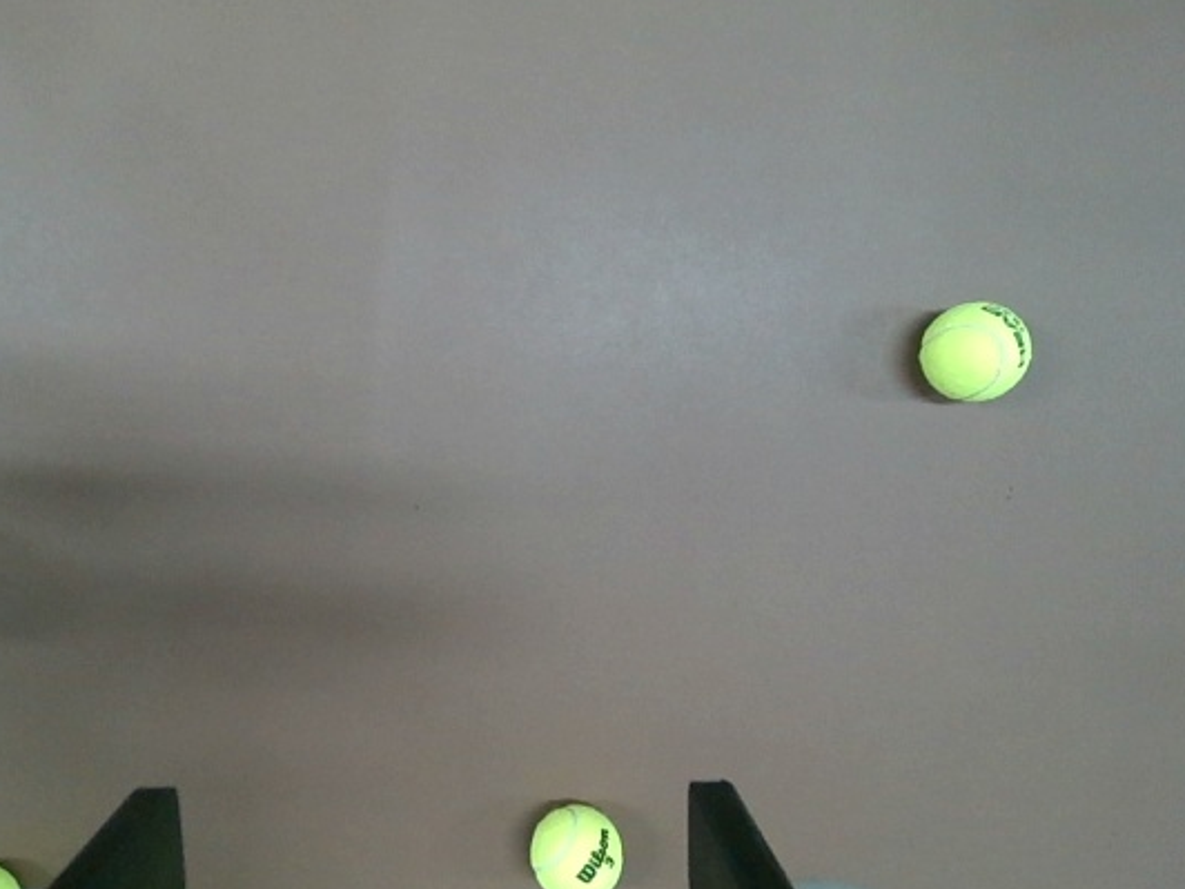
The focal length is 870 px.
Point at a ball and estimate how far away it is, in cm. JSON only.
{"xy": [974, 355], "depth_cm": 55.6}
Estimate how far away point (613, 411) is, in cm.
62.1
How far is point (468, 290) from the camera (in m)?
0.610
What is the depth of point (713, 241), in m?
0.602
